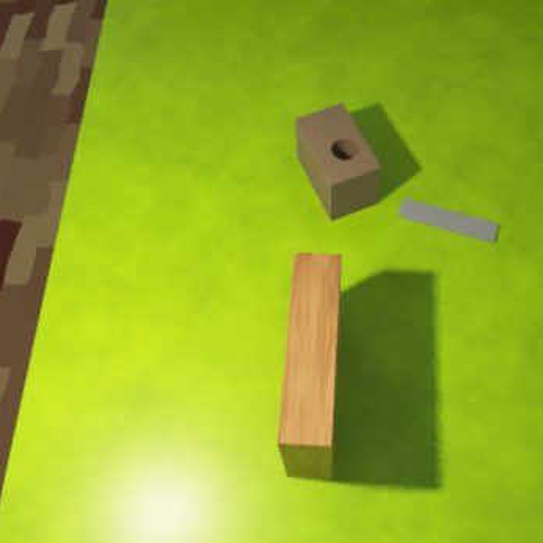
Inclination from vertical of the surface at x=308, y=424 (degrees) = 90°
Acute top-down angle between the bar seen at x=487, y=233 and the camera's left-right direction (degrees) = 21°
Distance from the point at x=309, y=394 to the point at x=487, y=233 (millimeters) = 320 millimetres
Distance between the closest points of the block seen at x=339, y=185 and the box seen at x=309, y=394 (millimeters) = 116 millimetres
